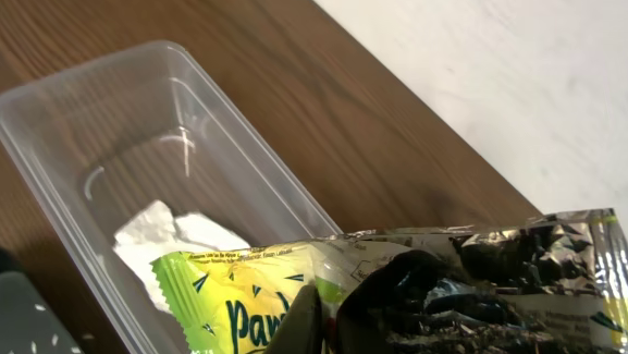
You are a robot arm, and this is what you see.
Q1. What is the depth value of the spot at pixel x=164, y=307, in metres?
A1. It's roughly 0.276 m from the lens.

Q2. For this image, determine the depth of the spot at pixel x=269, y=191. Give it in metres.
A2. 0.290 m, roughly.

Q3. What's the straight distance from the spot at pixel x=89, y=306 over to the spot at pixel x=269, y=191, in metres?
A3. It's about 0.161 m.

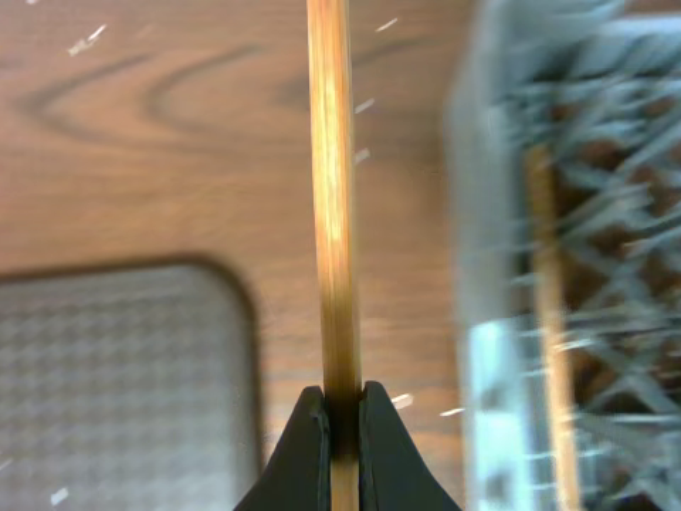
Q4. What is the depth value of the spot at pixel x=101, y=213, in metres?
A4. It's roughly 0.325 m from the lens.

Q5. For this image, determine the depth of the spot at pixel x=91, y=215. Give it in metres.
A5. 0.326 m, roughly.

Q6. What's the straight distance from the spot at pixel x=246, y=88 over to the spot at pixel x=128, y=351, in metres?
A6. It's about 0.198 m.

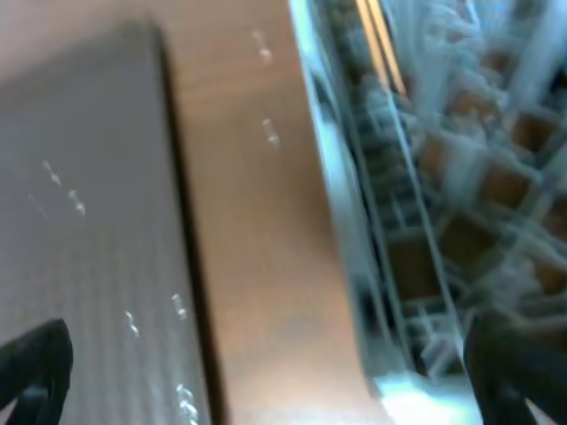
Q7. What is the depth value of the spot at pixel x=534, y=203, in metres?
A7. It's roughly 0.217 m from the lens.

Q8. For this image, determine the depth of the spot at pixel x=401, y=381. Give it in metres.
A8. 0.152 m, roughly.

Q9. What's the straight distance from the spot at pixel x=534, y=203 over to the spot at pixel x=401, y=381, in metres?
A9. It's about 0.135 m.

